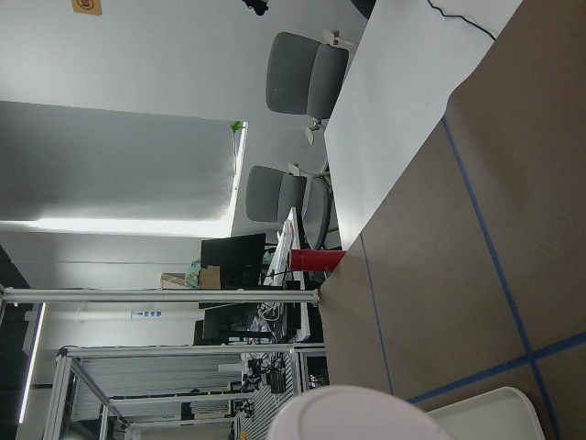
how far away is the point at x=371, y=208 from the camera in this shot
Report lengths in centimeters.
124.5 centimeters.
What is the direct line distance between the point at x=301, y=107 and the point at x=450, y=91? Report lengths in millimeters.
1705 millimeters.
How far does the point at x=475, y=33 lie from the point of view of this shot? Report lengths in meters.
0.805 meters.
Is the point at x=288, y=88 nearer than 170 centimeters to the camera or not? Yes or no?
No.
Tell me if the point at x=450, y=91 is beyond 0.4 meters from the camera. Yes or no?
Yes.
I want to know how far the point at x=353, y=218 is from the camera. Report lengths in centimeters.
138.2 centimeters.
